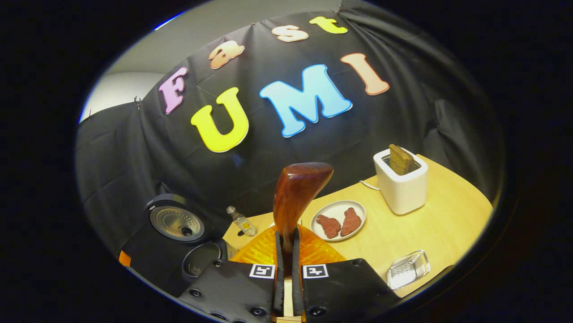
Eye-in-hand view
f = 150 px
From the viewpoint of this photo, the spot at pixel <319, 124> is 61cm away.
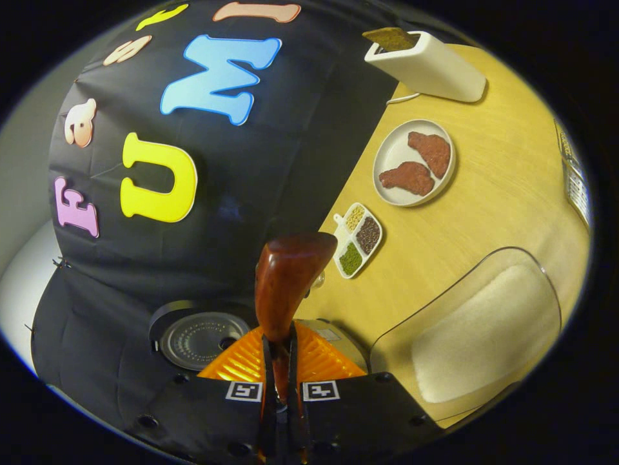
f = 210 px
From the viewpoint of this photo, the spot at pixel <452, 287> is 24cm away.
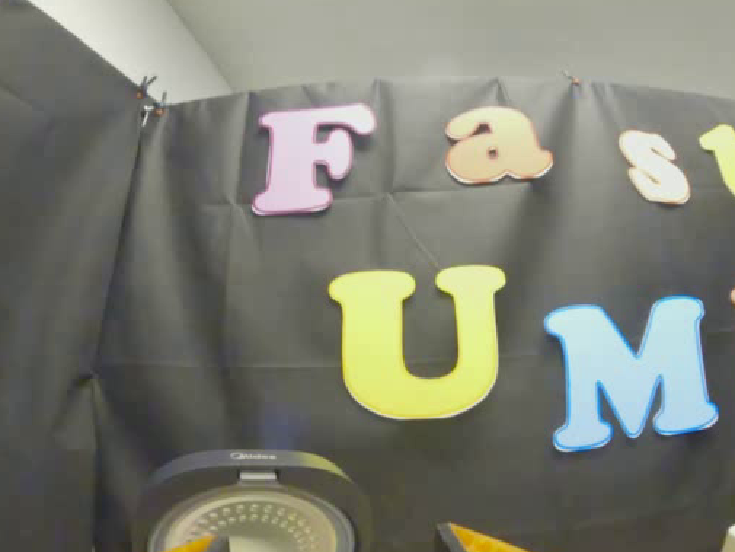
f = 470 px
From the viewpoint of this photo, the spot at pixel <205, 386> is 90cm away.
